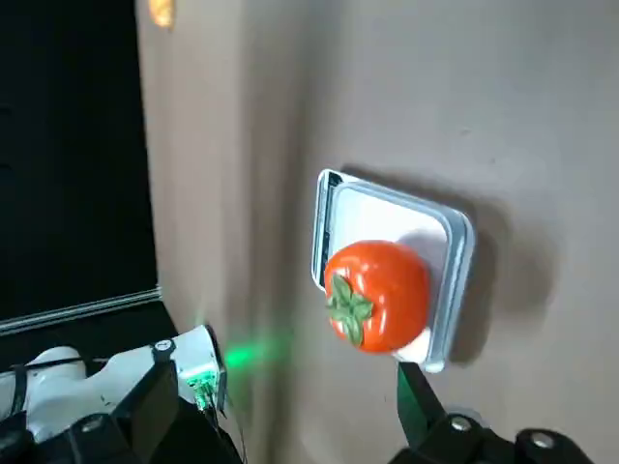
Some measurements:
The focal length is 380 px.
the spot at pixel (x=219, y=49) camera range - 664 mm
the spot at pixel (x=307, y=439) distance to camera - 593 mm
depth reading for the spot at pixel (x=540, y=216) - 253 mm
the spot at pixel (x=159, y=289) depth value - 1499 mm
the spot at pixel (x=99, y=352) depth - 1268 mm
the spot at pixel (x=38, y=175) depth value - 1176 mm
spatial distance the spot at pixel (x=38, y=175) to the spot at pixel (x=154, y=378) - 1350 mm
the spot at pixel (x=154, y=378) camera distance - 123 mm
